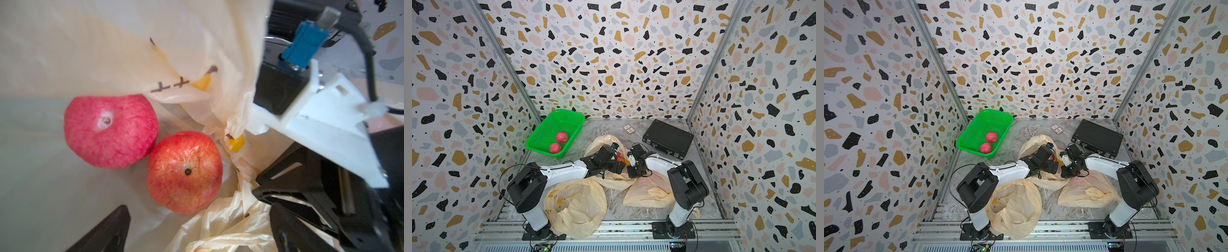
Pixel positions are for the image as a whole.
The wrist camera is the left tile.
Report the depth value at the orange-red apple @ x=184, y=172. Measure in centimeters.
The depth is 12.2 cm.
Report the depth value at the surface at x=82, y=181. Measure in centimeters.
The depth is 15.2 cm.
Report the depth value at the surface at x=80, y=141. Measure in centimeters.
The depth is 10.9 cm.
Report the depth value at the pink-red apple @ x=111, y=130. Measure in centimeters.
The depth is 11.2 cm.
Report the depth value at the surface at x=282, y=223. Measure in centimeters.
The depth is 8.0 cm.
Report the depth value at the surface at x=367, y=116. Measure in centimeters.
The depth is 7.0 cm.
